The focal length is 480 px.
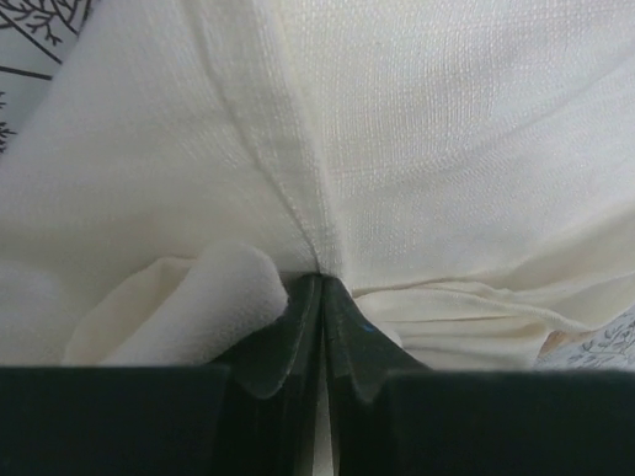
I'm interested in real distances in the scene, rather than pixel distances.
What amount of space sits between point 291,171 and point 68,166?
0.152 ft

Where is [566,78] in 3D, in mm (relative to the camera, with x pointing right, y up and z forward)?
(69, 44, 131)

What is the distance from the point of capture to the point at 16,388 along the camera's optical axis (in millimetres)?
33

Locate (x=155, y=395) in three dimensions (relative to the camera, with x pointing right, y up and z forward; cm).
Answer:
(-1.1, -1.1, 3.3)

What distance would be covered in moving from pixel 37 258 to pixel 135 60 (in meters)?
0.050

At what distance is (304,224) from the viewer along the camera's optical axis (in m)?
0.125

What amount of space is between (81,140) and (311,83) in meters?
0.047

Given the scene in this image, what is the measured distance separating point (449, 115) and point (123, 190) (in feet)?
0.260

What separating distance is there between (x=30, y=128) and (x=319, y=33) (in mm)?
57

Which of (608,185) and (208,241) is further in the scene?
(608,185)

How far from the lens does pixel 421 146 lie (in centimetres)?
12.5

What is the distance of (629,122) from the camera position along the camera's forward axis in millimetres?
160

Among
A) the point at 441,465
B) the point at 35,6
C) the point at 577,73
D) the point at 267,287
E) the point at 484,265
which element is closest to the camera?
the point at 441,465

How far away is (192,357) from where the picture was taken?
92mm

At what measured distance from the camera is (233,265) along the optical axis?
4.25 inches

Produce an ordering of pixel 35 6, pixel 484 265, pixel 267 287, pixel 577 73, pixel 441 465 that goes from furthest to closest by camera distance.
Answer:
pixel 484 265 > pixel 577 73 > pixel 267 287 > pixel 35 6 > pixel 441 465

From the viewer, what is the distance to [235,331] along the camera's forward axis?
0.100 meters

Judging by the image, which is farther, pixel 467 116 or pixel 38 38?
pixel 467 116

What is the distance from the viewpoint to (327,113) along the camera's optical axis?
0.357 ft

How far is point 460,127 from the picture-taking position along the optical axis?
125mm

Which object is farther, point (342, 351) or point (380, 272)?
point (380, 272)

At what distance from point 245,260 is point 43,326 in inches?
2.19

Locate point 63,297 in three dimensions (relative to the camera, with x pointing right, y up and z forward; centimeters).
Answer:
(-6.1, -1.4, 11.6)
